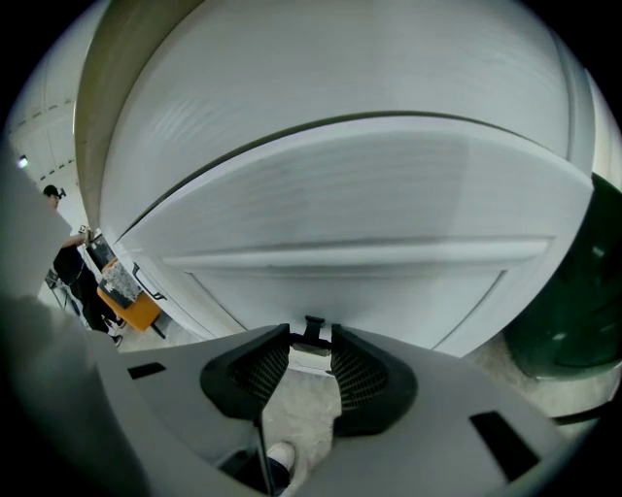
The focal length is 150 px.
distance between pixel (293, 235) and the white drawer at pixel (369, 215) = 3.6 cm.
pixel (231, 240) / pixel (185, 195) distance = 4.1 cm.
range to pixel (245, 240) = 8.2 cm.
